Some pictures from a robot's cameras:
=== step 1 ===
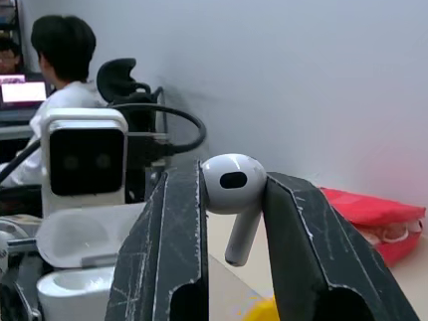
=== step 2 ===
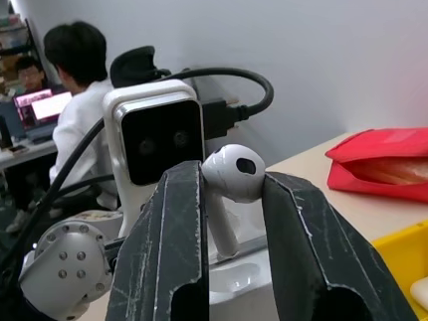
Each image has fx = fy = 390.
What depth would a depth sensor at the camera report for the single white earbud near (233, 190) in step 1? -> It's about 98 mm away.
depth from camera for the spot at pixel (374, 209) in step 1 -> That's 659 mm.
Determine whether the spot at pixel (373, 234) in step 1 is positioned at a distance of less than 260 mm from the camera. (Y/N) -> N
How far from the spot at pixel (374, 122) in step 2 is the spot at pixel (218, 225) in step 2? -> I'd say 876 mm.
